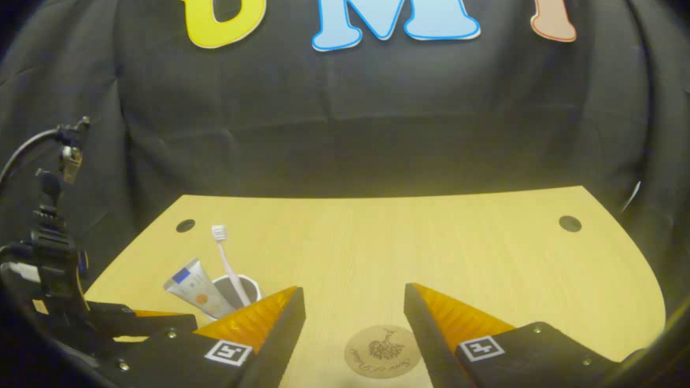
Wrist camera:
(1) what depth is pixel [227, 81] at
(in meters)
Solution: Pixel [227, 81] sits about 0.538 meters away.
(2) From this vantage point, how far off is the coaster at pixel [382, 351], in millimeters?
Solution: Somewhere near 240 millimeters.
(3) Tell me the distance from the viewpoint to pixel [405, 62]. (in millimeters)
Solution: Pixel [405, 62] sits about 431 millimeters away.
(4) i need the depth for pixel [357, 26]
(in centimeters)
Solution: Pixel [357, 26] sits about 41.6 centimeters away.
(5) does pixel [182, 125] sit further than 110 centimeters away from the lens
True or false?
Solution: false
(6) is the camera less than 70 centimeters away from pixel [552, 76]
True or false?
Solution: true
